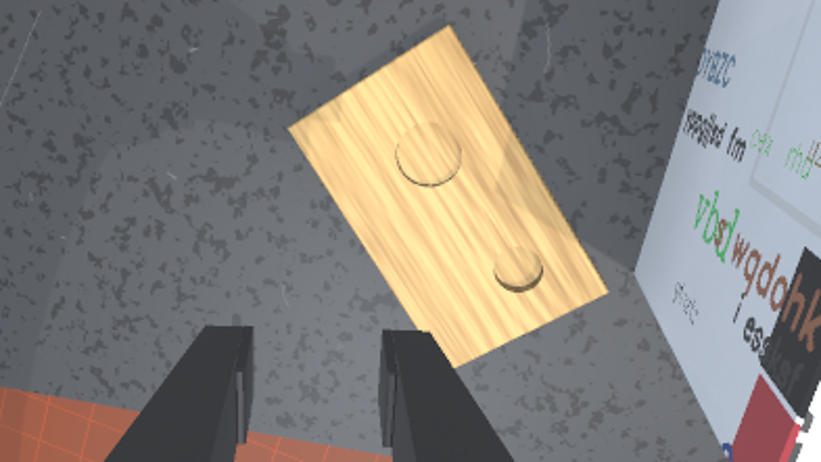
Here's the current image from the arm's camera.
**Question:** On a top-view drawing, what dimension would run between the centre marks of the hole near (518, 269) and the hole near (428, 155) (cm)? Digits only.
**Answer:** 4.5

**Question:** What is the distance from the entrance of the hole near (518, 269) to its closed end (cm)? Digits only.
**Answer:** 0.5

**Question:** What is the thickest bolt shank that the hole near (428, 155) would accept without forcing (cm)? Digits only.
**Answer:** 2.0

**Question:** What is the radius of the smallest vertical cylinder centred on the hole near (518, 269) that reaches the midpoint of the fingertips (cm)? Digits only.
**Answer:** 4.4

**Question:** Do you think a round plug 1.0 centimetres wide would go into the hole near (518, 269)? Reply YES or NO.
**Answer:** YES

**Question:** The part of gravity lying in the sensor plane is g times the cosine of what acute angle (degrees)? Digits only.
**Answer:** 72

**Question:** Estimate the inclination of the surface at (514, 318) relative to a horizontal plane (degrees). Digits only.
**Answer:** 0

